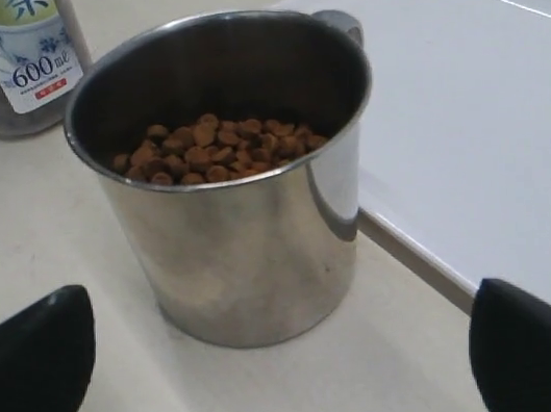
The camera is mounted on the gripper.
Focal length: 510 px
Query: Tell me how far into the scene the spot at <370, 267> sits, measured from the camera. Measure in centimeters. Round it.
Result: 19
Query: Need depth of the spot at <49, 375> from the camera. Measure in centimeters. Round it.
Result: 10
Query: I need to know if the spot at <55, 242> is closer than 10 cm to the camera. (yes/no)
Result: No.
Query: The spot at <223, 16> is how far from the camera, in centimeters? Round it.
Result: 17
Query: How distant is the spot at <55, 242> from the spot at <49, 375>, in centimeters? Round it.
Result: 12
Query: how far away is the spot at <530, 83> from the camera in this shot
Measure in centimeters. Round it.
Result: 25
